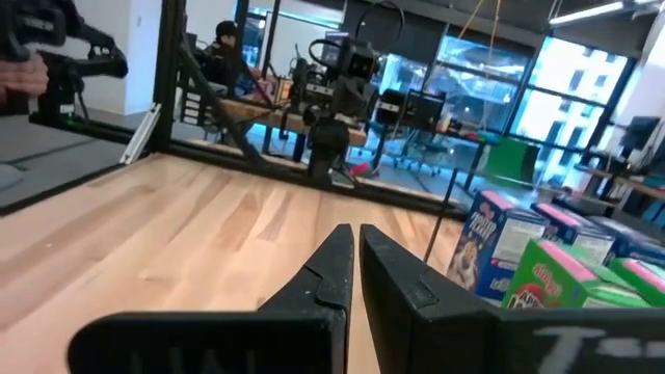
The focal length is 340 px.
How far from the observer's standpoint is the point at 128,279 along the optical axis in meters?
0.333

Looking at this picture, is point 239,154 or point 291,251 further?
point 239,154

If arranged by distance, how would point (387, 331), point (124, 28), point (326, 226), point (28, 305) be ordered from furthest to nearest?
point (124, 28) > point (326, 226) > point (28, 305) > point (387, 331)

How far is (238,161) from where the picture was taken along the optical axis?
28.97 inches

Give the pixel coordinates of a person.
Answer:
[224, 42]

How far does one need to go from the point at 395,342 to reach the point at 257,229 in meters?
0.440

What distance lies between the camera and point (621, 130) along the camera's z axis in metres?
3.525

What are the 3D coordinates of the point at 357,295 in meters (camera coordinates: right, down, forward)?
(0.032, 0.132, 0.399)

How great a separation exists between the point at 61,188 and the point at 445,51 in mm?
3822

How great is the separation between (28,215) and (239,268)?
25.9 centimetres

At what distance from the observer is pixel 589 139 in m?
3.865

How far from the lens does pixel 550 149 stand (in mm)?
3918

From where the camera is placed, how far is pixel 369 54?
59.3 centimetres

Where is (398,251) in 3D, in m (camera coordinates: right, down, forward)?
(0.017, 0.017, 0.083)

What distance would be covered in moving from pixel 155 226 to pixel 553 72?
4.469m

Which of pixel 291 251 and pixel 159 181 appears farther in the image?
pixel 159 181

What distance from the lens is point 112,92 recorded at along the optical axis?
11.066 ft

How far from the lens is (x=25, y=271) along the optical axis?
1.027 ft
